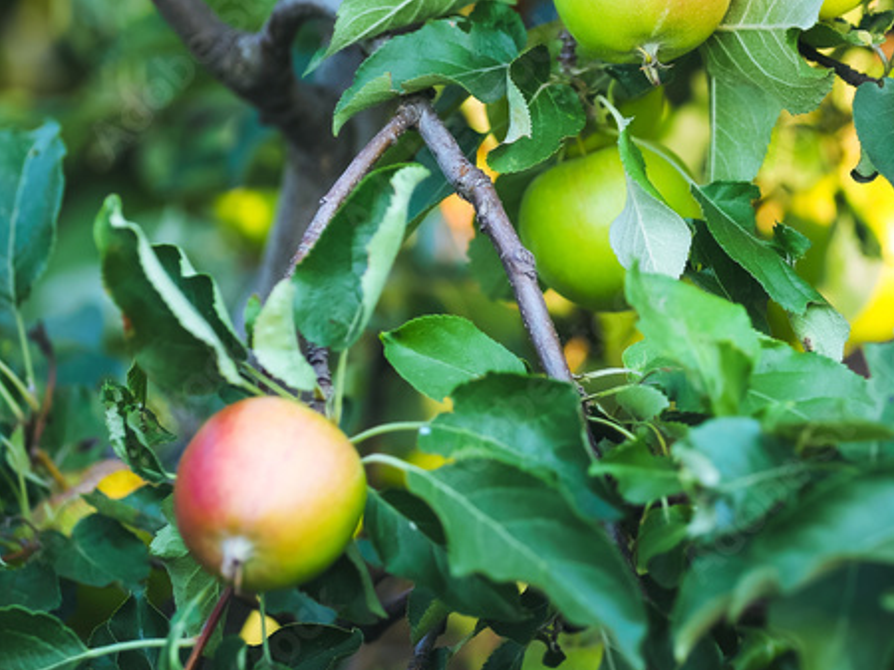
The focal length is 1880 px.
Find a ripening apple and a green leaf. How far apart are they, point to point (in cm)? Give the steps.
Ripening apple: at (269, 494), depth ≈ 54.6 cm
Green leaf: at (827, 539), depth ≈ 50.2 cm
Difference across the image ≈ 15.8 cm
Depth difference = 54.6 - 50.2 = 4.4 cm
Straight-line distance = √(difference across the image² + depth difference²) = √(15.8² + 4.4²) = 16.4 cm
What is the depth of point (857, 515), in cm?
50.7
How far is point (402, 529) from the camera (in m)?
0.600
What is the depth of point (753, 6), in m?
0.654
